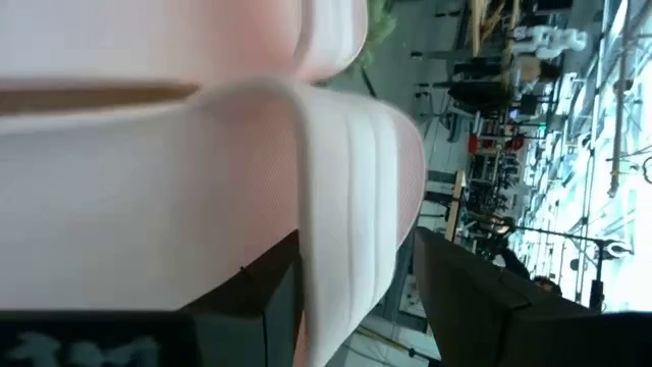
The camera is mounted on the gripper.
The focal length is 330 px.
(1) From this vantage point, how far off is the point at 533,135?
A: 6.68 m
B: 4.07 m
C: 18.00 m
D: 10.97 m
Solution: B
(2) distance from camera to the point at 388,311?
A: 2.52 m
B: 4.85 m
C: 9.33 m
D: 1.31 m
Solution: A
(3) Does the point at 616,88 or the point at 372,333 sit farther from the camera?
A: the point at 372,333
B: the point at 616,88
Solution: B
